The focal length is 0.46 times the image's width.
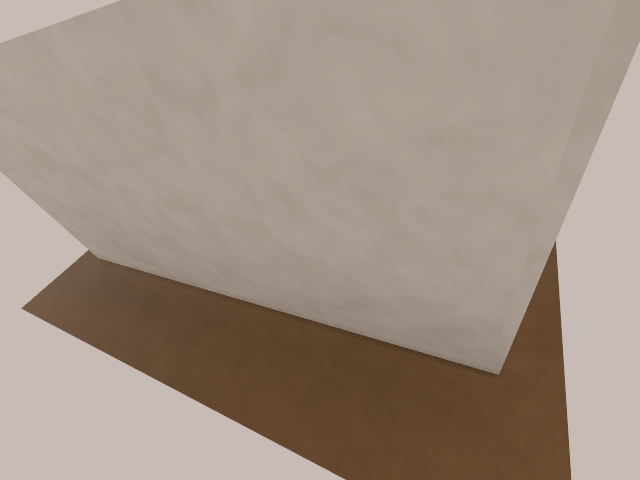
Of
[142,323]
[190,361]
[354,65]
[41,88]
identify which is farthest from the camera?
[142,323]

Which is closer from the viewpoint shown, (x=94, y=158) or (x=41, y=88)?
(x=41, y=88)

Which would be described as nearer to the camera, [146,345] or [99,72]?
[99,72]

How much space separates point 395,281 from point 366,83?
1.28 m

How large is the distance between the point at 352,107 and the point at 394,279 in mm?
1170

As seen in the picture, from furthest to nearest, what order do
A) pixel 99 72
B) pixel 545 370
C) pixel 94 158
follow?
pixel 94 158 > pixel 545 370 > pixel 99 72

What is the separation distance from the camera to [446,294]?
1.92m

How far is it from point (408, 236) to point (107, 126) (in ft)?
7.04

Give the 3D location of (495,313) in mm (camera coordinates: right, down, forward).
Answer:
(1071, 449, 1864)

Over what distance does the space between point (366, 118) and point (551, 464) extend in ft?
7.98

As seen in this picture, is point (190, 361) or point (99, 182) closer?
point (99, 182)

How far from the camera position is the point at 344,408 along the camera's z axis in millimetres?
2475

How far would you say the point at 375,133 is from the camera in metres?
1.32

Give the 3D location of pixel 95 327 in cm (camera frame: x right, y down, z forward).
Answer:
(-278.8, 108.6, 379.1)

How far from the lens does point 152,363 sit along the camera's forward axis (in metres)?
3.22

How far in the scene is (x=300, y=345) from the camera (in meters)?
2.96

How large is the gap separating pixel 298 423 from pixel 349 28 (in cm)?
265.4

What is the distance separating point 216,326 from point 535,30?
341.3 cm

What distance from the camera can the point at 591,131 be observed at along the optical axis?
1002 millimetres

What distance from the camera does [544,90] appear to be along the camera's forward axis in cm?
97.4

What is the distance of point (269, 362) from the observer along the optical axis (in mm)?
2911

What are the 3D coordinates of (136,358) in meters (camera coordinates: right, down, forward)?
(-1.992, 1.286, 3.314)

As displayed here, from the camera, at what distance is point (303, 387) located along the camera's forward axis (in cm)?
267.1
